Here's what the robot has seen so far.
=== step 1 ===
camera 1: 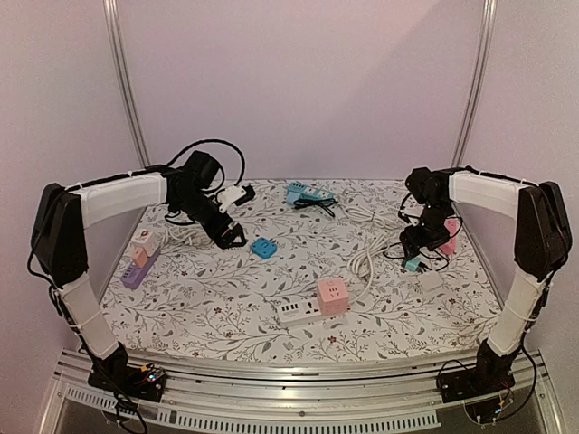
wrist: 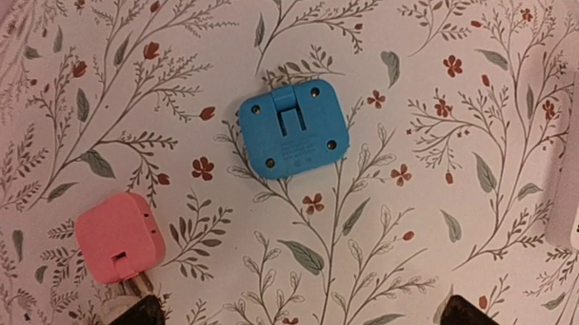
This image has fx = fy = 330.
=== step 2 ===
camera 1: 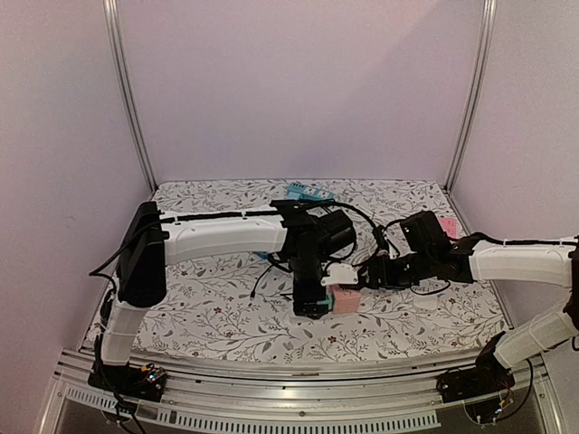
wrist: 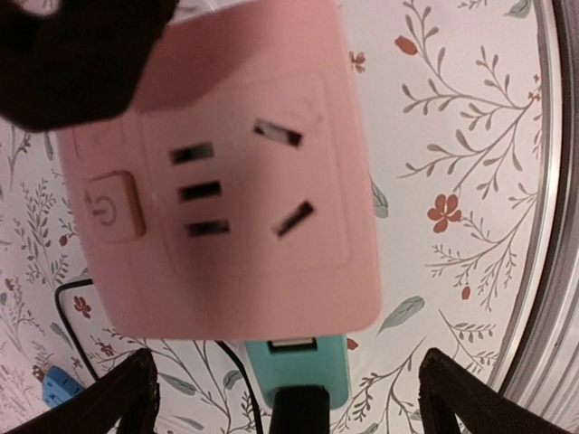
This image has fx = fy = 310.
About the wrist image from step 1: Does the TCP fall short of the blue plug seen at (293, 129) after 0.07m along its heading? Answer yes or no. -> Yes
